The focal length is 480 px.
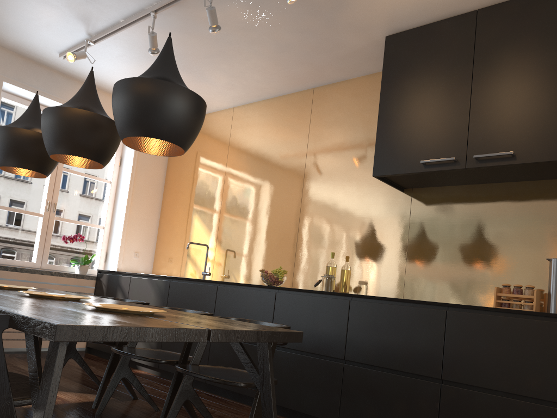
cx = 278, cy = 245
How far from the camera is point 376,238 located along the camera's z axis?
3837 millimetres

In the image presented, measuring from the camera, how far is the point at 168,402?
257 cm

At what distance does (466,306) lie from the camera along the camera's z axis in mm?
2615

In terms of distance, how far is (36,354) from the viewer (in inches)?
58.3

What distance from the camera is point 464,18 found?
313cm

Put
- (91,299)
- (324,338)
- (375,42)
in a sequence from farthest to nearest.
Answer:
(375,42)
(324,338)
(91,299)

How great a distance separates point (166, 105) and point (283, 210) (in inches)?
103

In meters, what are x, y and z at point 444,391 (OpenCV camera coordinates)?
(0.91, 0.80, 2.62)

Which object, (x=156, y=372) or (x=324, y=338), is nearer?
(x=324, y=338)

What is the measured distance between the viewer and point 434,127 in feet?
10.3

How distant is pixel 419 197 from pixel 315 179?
103cm

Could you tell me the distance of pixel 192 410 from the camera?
2772mm

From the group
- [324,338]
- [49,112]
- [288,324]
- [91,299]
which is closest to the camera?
[49,112]

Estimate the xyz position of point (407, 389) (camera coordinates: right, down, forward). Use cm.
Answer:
(74, 83, 276)

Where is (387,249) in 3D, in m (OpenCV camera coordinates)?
(0.85, 0.03, 3.76)

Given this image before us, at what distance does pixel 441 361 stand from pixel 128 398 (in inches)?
83.1

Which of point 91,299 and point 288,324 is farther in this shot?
point 288,324

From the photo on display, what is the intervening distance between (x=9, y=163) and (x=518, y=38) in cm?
315

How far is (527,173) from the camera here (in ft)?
9.93

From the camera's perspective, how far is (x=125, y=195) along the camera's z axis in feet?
17.9

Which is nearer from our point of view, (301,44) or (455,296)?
(455,296)

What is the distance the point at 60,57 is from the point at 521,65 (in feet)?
12.6

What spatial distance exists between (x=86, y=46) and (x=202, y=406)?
3.12m
